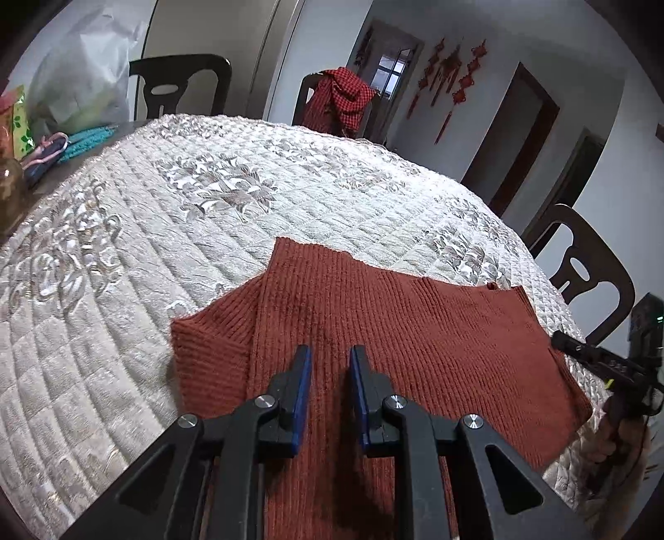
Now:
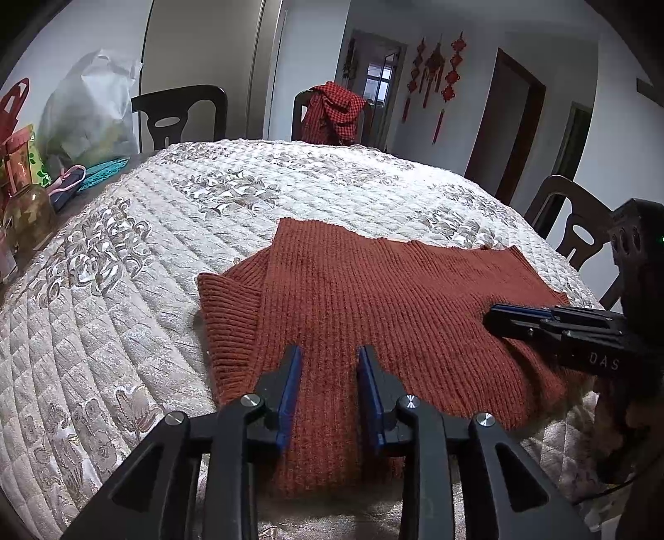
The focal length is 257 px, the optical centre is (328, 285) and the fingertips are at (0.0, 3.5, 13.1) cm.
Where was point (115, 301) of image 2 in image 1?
[77, 330]
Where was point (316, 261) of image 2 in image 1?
[317, 308]
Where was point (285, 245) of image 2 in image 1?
[281, 280]
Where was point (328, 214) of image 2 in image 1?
[329, 228]
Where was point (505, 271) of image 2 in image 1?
[510, 317]
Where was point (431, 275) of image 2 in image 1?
[442, 327]
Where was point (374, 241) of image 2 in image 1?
[382, 274]
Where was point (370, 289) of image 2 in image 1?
[378, 352]
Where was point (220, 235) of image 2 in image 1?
[202, 246]
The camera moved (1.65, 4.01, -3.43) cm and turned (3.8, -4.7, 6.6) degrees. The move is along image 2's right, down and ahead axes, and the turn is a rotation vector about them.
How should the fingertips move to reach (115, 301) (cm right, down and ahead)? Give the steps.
In image 1: (77, 330)
Lens distortion: too large to triangulate
Depth by eye: about 14.3 cm
Right of the camera: about -15.9 cm
Down from the camera: about 1.2 cm
Offset = (right, down, depth) - fingertips = (-15.9, 1.2, 14.3) - (0.0, 3.5, 13.1) = (-15.9, -2.3, 1.2) cm
Would closing now pinch that exact spot? no
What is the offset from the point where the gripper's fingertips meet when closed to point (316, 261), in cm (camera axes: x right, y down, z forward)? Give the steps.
In image 1: (317, 308)
Lens distortion: small
Without the rotation = (317, 308) rotated by (-3.8, 4.7, -6.6) degrees = (342, 325)
Disparity in y = 325 - 261 = 64 px
Pixels from centre = 325 - 285 = 40 px
Depth = (focal length * move down - pixels from centre * move ahead) / disparity = (257 * 4.01 - 40 * (-3.43)) / 64 = (1030.57 - (-137.2)) / 64 = 1167.77 / 64 = 18.2 cm
Right of the camera = (x - centre x) * depth / focal length = (316 - 328) * 18.2 / 257 = -0.8 cm
Down from the camera = (y - centre y) * depth / focal length = (261 - 285) * 18.2 / 257 = -1.7 cm
Offset = (right, down, depth) - fingertips = (-0.8, -1.7, 18.2) - (0.0, 3.5, 13.1) = (-0.8, -5.2, 5.1) cm
Would closing now pinch that exact spot? no
